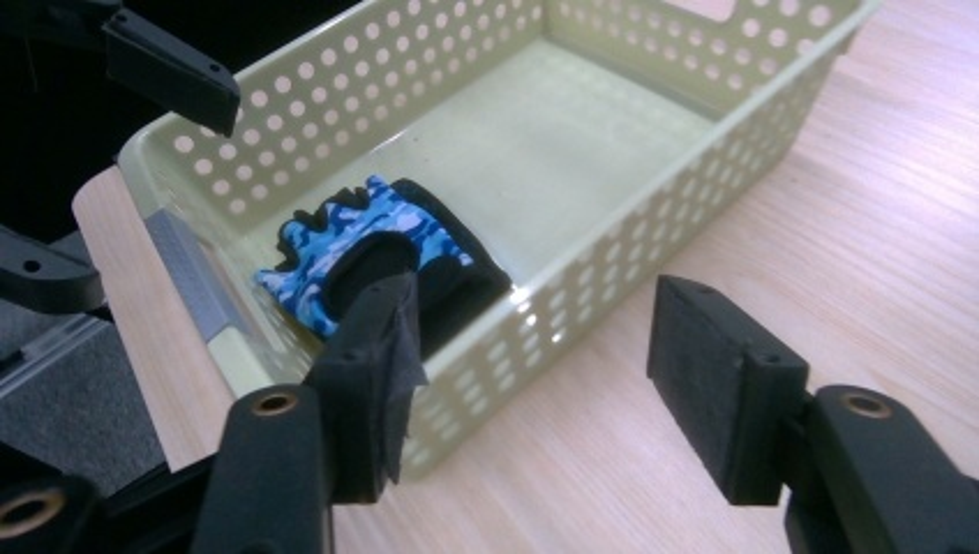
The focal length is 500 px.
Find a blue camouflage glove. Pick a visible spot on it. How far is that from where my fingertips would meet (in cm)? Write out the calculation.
Where the fingertips would meet: pixel (528, 306), depth ≈ 11.2 cm
Blue camouflage glove: pixel (375, 236), depth ≈ 25.6 cm
Ahead = object depth − fingertip depth = 25.6 − 11.2 = 14.4 cm
Right of the fingertips ≈ -6.6 cm
Down from the fingertips ≈ -2.7 cm
Total distance = √(ahead² + right² + down²) = √(14.4² + (-6.6)² + (-2.7)²) = 16.1 cm
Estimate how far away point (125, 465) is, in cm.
93.8
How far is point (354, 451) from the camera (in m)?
0.071
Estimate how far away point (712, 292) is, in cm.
9.3
